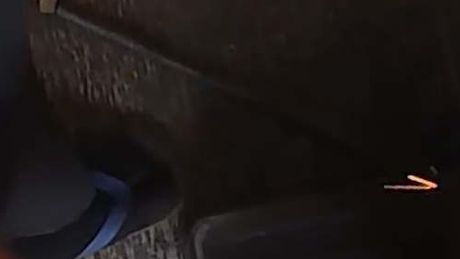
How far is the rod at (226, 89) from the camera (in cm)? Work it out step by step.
Edges: (56, 8), (362, 155)
Physical span ≈ 34.5 cm
Apparent span = √((362 − 56)² + (155 − 8)²) = 339 px
Focal length ≈ 720 px
Depth = focal length × physical span ÷ apparent span = 720 × 34.5 ÷ 339 = 73.3 cm
